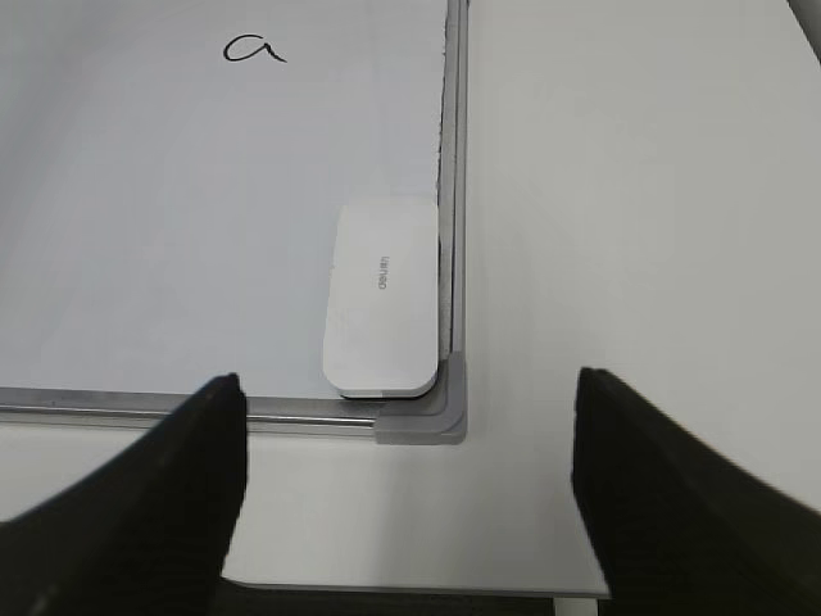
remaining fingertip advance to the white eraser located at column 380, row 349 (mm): 187
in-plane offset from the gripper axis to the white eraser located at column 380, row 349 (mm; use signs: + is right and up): (-11, -95)
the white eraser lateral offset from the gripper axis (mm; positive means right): -11
